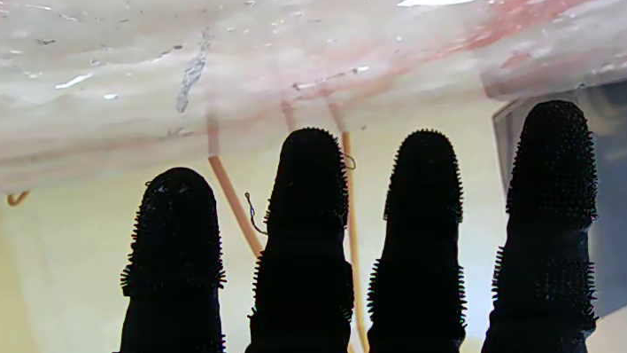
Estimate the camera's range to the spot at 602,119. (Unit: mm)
Its depth is about 753 mm.
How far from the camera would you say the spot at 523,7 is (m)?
It's 0.211 m away.
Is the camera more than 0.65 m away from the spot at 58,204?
No.
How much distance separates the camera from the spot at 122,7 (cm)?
13.7 cm.
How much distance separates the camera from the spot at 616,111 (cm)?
Maybe 76.5 cm.
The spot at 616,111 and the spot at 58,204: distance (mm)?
Just about 815 mm.
